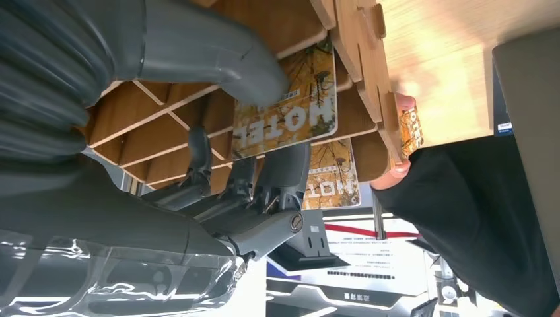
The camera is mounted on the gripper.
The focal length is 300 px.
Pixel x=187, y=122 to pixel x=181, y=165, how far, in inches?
Around 3.3 in.

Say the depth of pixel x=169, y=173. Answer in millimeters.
Around 292 mm.

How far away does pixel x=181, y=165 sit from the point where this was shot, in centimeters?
Around 28.4 cm.

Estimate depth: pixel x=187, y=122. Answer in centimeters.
Around 21.2 cm.

